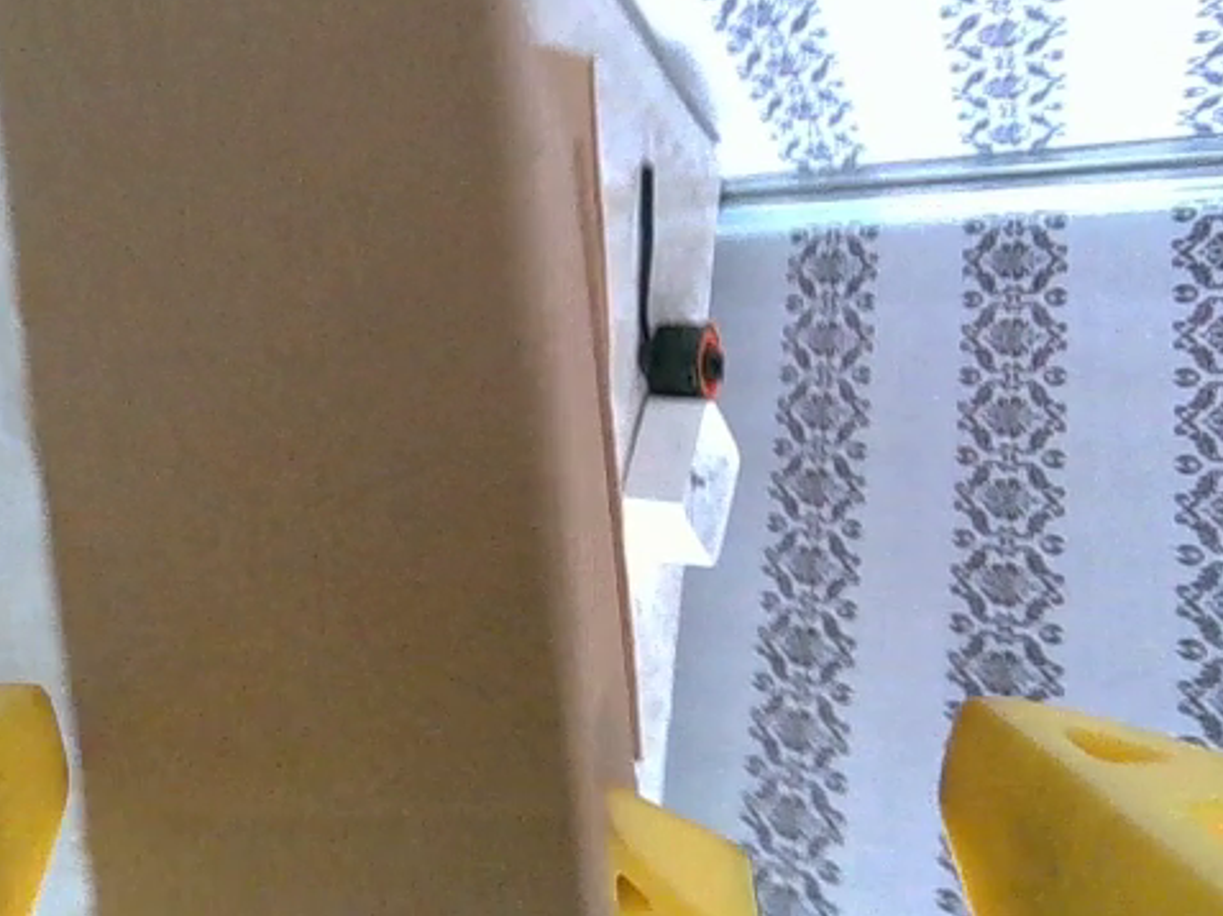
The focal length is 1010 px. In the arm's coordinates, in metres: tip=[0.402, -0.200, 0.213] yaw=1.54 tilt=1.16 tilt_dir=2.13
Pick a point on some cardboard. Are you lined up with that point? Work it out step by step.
Cardboard: pixel (298, 229)
Where the gripper would land if it went straight down: (503, 744)
Gap right in the image ≈ -0.015 m
Gap up in the image ≈ 0.048 m
Image right, in the arm's axes = (cos(yaw), sin(yaw)) = (cos(1.54), sin(1.54)) = (0.031, 1.000)
Image up, in the arm's axes = (-sin(yaw), cos(yaw)) = (-1.000, 0.031)
Move = gap right × image right + gap up × image up = -0.015 × (0.031, 1.000) + 0.048 × (-1.000, 0.031) = (-0.048, -0.014) m
Goal = tip + move = (0.402, -0.200) + (-0.048, -0.014) = (0.354, -0.214) m
Length of the move = √((-0.048)² + (-0.014)²) = 0.050 m
Lined up (within 0.02 m)? 0.050 ≥ 0.02, so no
